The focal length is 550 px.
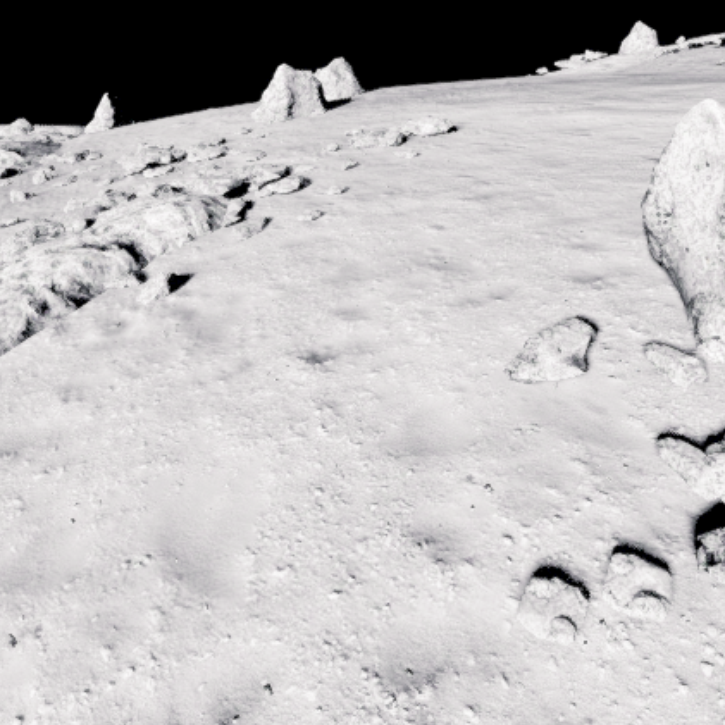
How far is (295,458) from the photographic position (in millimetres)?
6342

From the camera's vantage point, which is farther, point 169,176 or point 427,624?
point 169,176

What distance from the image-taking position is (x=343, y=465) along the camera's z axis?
615 cm

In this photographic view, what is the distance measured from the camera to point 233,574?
534 cm

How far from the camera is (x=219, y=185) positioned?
46.9 feet

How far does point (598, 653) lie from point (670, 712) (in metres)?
0.52

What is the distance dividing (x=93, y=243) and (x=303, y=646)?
9992 mm

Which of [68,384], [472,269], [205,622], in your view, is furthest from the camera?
[472,269]

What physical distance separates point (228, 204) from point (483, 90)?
1731 centimetres

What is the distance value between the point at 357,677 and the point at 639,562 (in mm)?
2429

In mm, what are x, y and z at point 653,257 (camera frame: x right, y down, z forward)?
(4574, -1673, 8493)

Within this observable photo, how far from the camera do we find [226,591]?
5.21 meters

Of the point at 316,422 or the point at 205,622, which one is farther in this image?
the point at 316,422

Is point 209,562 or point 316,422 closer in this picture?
point 209,562

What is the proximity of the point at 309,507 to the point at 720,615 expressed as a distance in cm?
358

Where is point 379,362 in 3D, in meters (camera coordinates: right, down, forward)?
(0.24, -0.03, 7.49)

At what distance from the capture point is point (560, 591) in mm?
4593

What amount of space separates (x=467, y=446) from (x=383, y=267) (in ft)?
14.9

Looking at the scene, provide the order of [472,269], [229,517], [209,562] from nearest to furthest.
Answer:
[209,562], [229,517], [472,269]

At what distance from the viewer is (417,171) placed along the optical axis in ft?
46.3

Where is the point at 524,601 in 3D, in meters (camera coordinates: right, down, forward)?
(1.29, 1.88, 4.58)

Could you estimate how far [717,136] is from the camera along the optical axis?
19.9 feet

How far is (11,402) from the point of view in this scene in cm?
815
